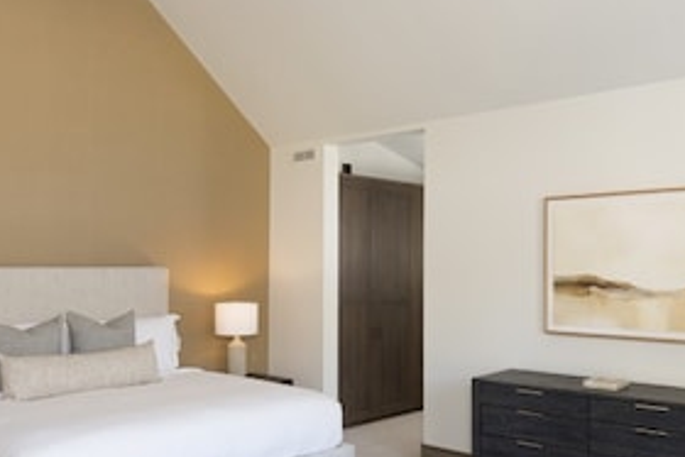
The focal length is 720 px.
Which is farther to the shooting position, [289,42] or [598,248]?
[289,42]

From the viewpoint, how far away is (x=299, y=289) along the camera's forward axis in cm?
588

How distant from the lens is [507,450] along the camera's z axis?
395 cm

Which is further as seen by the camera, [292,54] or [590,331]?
[292,54]

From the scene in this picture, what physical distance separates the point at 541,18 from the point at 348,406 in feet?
11.6

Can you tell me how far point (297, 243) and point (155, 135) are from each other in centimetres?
137

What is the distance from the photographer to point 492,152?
15.4 ft

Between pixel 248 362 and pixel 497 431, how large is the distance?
2.59 meters

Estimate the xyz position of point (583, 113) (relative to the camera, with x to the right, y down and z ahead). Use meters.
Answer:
(1.46, -0.69, 4.24)

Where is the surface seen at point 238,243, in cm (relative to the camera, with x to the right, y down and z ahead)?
(-83, 13, 595)

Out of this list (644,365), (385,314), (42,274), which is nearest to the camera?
(644,365)

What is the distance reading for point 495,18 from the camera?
4030 mm

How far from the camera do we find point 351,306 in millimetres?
6078

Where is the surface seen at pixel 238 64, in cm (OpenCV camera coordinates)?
(-76, -122, 553)

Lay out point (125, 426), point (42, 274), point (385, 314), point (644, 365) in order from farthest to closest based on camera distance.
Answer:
point (385, 314) → point (42, 274) → point (644, 365) → point (125, 426)

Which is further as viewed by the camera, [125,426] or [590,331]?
[590,331]

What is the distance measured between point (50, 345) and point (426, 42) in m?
2.85

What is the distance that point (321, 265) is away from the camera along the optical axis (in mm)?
5697

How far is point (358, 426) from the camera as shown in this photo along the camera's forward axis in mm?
6050

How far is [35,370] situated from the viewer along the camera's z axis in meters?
3.84

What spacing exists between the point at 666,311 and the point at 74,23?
422cm

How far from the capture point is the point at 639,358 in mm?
3919

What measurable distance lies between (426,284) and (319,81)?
1.64 meters
